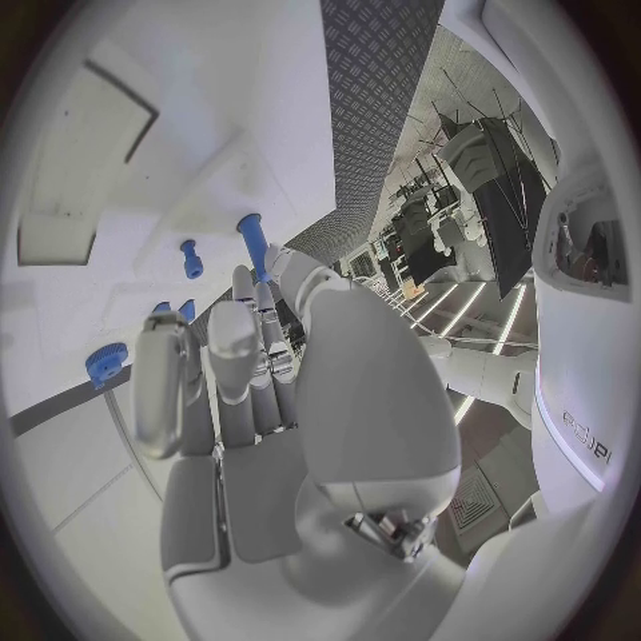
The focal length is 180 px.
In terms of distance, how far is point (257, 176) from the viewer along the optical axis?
4.04 inches

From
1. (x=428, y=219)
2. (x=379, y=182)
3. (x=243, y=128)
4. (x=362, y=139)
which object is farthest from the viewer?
(x=428, y=219)

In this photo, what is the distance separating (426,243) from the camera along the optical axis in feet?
7.119

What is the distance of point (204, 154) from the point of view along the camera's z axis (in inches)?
2.56

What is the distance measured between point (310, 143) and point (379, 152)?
0.300 feet

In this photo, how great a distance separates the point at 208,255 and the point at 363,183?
0.626ft

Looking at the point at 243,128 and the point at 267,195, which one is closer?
the point at 243,128

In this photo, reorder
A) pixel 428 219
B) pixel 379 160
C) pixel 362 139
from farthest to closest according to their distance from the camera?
pixel 428 219, pixel 379 160, pixel 362 139

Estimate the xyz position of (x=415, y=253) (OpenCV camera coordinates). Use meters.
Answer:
(1.489, -0.776, 2.280)

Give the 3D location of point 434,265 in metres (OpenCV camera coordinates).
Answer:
(1.798, -0.650, 2.248)

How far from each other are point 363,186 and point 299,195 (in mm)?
104

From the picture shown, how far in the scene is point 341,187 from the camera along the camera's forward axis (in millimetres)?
183

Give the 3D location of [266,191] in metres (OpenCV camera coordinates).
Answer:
(-0.036, -0.079, 0.121)

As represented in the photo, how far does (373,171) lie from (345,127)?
91 mm

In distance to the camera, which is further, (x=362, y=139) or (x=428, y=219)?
(x=428, y=219)

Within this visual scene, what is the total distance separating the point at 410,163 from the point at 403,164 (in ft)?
0.350

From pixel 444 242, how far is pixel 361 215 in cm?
232.3

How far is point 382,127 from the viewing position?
11.1cm

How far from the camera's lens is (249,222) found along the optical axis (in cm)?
12.8

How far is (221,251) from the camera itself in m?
0.148

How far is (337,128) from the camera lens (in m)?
0.101

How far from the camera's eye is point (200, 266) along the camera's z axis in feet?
0.359

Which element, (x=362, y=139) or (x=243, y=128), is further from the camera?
(x=362, y=139)
